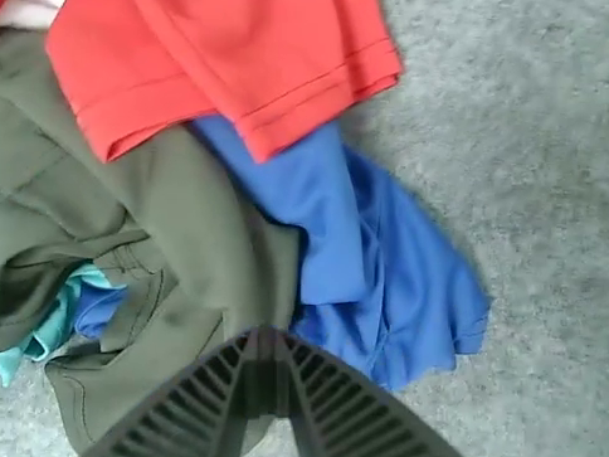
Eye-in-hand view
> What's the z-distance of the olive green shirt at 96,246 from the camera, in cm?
23.8
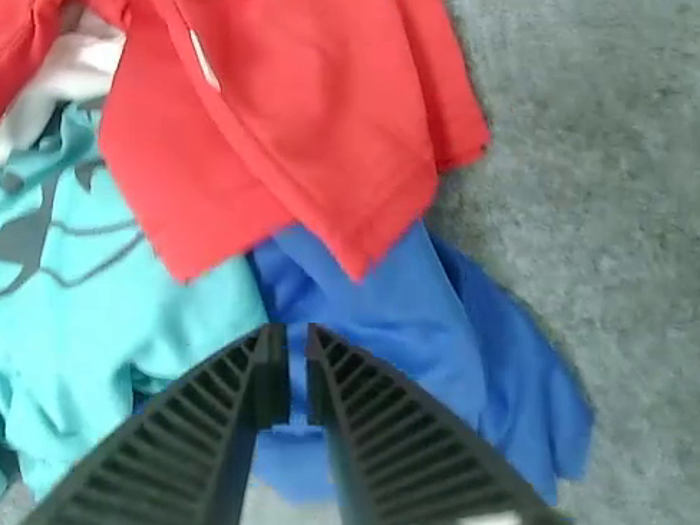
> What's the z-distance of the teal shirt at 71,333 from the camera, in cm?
23.4
